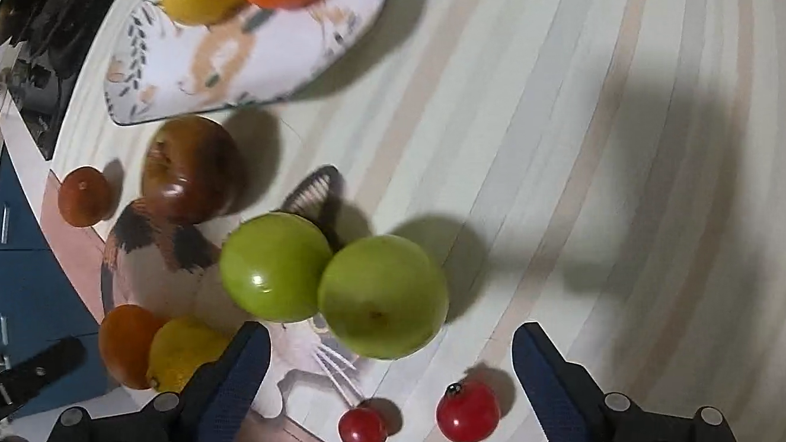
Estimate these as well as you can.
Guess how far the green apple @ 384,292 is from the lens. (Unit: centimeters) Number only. 13.1
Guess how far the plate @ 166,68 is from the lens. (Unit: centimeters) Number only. 24.2
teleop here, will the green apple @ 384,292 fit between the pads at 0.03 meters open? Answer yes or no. No
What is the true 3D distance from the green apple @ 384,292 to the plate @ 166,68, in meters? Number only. 0.265
